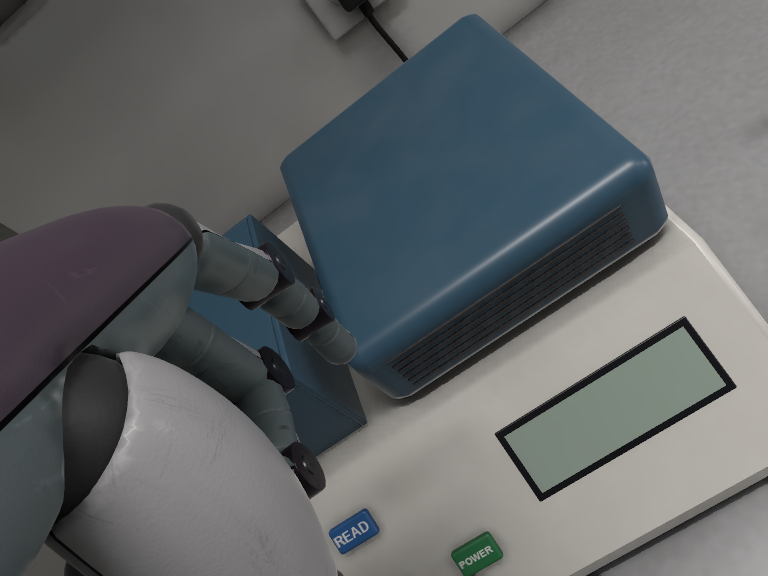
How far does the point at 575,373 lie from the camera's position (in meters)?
0.32

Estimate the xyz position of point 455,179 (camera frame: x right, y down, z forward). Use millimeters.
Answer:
(40, -61, 335)

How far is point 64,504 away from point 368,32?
0.60m

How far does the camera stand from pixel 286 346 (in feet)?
1.05

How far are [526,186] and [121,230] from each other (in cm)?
23.7

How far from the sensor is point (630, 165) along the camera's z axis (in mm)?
280

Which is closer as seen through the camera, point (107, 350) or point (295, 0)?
point (107, 350)

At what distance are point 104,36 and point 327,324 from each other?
1.511 ft

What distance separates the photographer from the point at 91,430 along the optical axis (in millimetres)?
74

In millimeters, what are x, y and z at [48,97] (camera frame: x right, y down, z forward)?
(-311, -176, 550)

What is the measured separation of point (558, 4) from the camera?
626 millimetres

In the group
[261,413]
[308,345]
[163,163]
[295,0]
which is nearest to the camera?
[261,413]

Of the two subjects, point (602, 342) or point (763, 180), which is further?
point (763, 180)

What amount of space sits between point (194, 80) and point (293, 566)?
0.57 m

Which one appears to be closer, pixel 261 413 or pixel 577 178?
pixel 261 413

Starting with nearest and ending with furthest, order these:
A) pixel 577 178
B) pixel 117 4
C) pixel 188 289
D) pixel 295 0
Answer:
pixel 188 289
pixel 577 178
pixel 117 4
pixel 295 0

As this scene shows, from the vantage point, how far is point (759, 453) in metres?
0.30

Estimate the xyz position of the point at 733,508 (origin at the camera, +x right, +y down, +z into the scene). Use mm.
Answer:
(191, 120, 324)

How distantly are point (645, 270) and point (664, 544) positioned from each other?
15.5cm

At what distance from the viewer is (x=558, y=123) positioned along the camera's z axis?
315mm

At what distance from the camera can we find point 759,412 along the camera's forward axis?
301mm

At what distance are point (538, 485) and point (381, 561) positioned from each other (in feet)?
0.34

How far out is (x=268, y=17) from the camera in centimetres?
56.2
